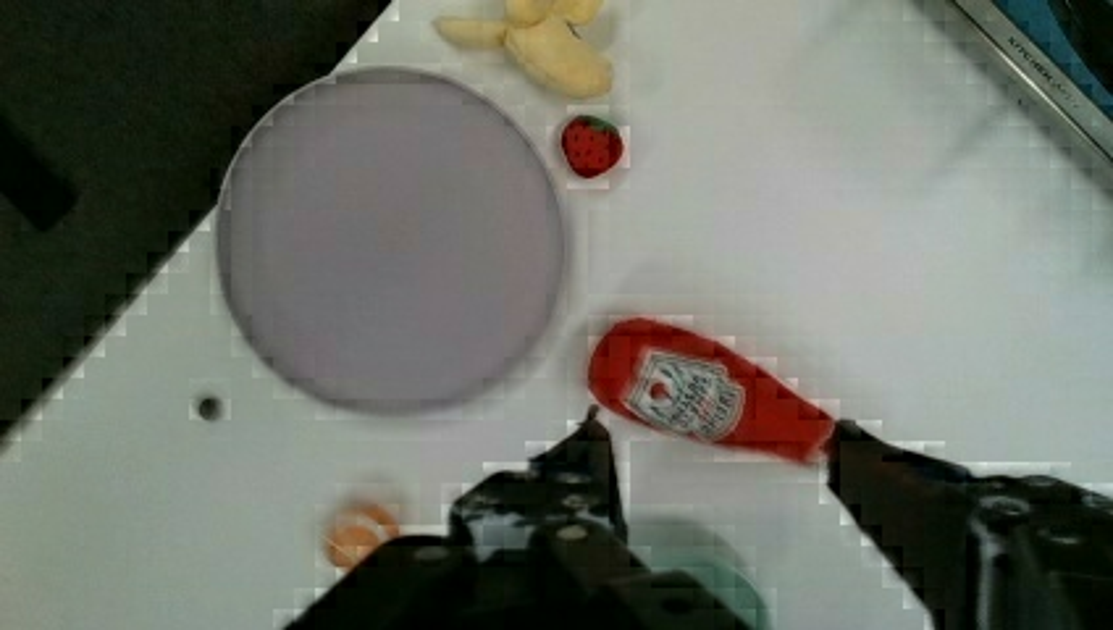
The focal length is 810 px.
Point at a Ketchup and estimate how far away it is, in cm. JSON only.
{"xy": [702, 395], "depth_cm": 54.5}
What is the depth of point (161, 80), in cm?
131.5
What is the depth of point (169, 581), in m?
0.563
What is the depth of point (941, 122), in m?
0.603
